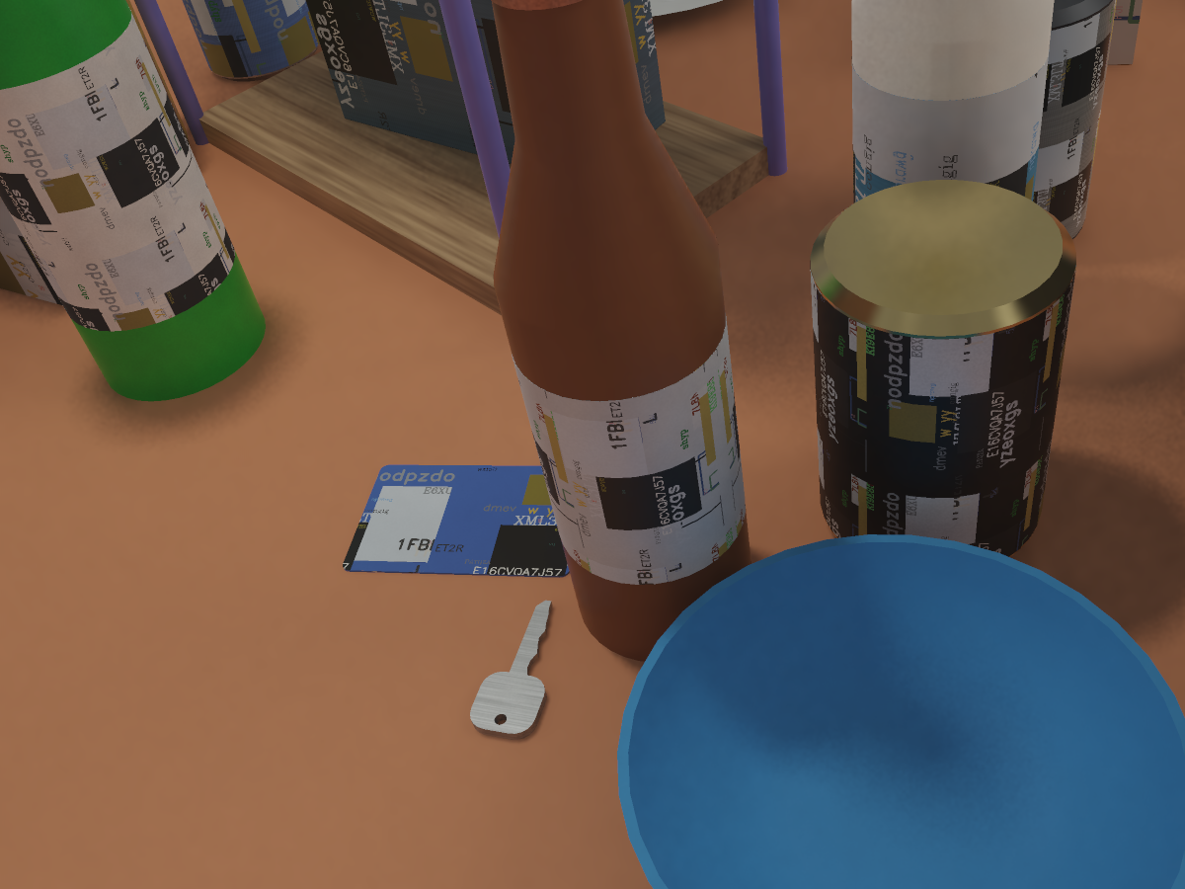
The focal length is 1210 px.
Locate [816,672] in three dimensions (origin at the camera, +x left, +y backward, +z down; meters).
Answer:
(-0.068, -0.369, 0.069)

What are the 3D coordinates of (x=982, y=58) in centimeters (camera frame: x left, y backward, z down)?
(-12.1, -37.7, -12.0)

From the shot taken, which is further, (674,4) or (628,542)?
(674,4)

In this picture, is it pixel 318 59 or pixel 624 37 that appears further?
pixel 318 59

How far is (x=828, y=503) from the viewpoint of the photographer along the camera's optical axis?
409mm

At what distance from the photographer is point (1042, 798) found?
1.096ft

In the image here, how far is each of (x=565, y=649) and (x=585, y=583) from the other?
0.034 metres

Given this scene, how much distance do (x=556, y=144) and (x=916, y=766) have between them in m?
0.203

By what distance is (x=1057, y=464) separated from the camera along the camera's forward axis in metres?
0.427

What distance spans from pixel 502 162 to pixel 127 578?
21.2 centimetres

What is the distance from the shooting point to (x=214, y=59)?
751 millimetres

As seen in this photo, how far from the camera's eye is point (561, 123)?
0.276m

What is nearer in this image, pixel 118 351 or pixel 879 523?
pixel 879 523

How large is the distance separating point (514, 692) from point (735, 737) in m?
0.075

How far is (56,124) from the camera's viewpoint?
445 mm

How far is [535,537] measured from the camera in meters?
0.440

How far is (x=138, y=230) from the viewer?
48.2 cm
